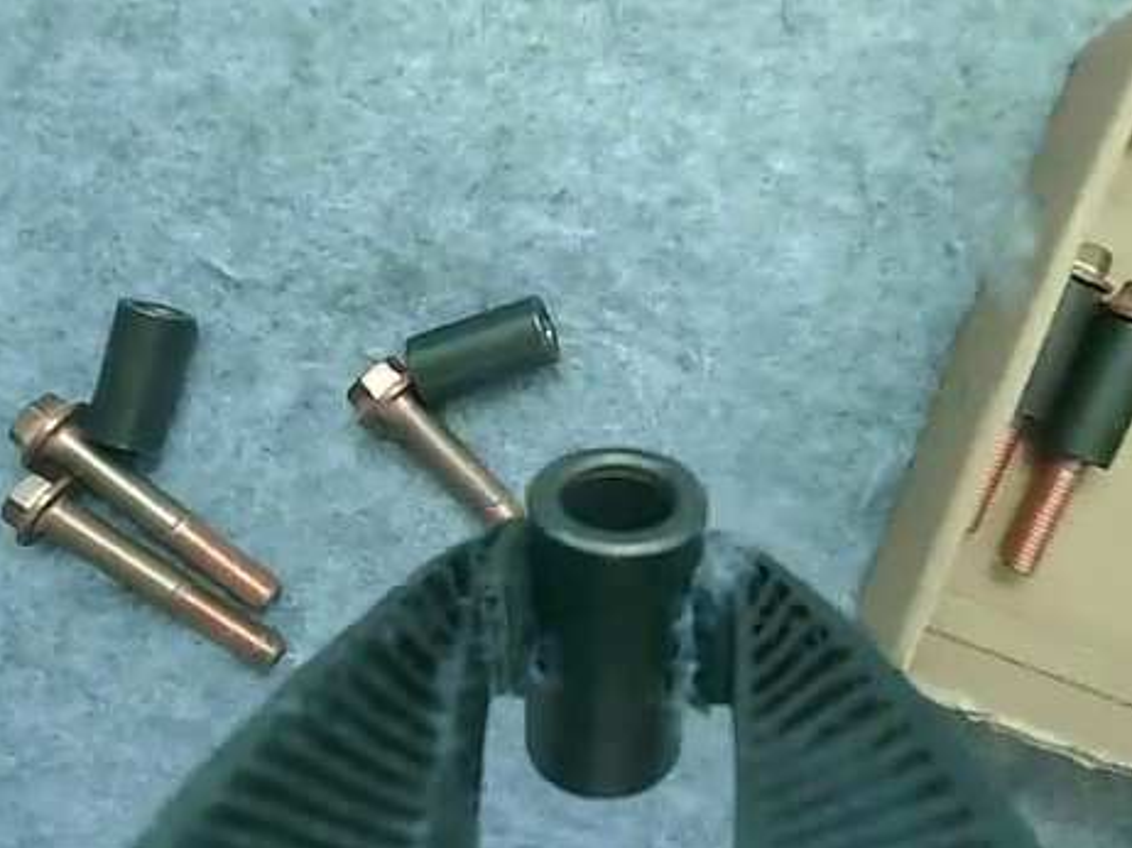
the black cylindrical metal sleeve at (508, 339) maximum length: 3.6 centimeters.
